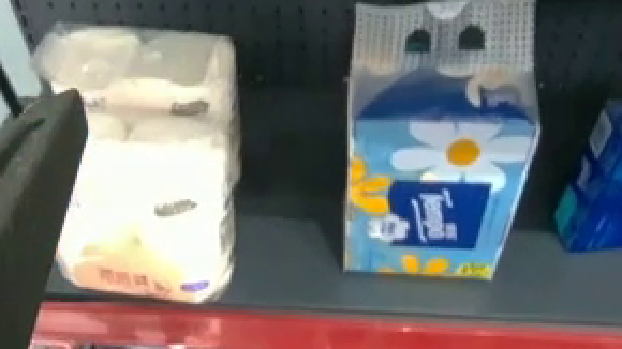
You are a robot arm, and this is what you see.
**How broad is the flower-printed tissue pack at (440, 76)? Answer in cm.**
13 centimetres.

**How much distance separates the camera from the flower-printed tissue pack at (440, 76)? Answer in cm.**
52 centimetres.

